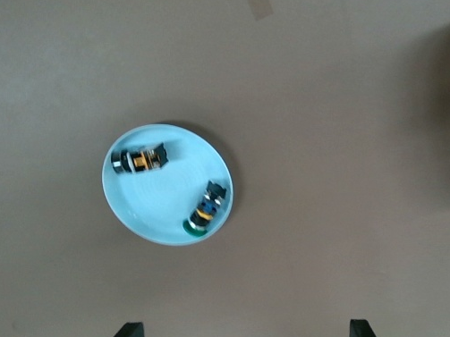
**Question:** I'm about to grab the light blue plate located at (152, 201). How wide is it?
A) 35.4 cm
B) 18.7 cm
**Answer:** B

